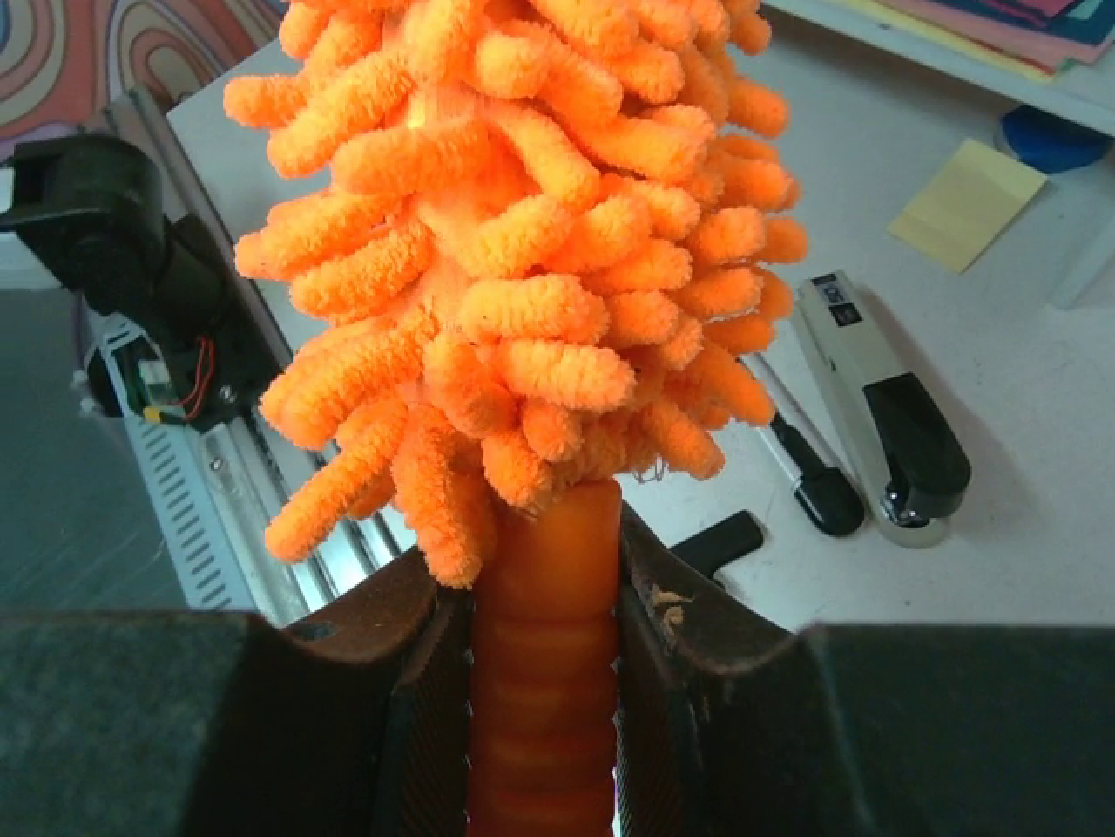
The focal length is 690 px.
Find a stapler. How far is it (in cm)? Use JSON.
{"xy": [912, 466], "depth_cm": 30.8}
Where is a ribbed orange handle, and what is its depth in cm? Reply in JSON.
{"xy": [544, 623], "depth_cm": 9.9}
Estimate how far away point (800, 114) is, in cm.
46.7
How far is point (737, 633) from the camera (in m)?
0.075
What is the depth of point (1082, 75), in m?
0.287
